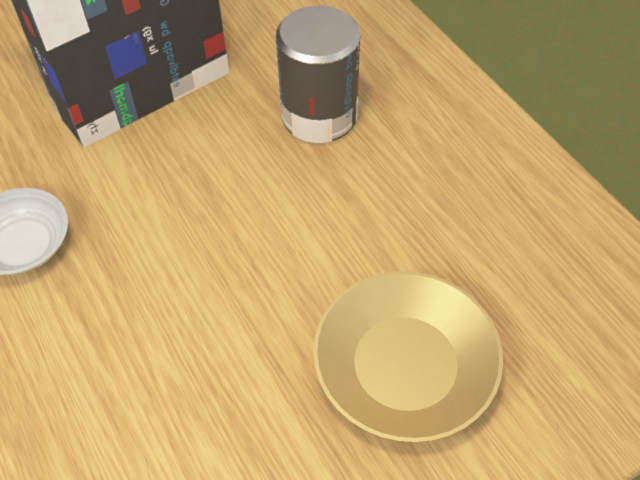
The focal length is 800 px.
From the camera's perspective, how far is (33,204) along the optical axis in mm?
712

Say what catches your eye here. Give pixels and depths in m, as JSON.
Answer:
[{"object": "bowl", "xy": [29, 229], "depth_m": 0.707}]

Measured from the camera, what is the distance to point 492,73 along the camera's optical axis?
2125mm

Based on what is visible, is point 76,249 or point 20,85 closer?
point 76,249

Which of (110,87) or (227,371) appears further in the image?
(110,87)

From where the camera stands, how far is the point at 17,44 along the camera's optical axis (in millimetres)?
851

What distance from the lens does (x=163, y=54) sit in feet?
2.456

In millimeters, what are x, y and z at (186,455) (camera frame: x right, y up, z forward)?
(-99, -160, 593)

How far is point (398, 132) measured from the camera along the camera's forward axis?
0.773 m

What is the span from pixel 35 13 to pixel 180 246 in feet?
0.730

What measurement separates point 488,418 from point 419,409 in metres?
0.053

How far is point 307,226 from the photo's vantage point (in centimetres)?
71.1

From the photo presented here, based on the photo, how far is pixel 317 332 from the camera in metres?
0.623

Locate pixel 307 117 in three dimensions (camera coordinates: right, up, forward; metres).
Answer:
(-0.011, 0.112, 0.734)

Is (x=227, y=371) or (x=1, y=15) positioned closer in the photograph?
(x=227, y=371)

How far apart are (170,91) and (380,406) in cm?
37.9

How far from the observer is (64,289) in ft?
2.219

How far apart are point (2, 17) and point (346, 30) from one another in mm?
418
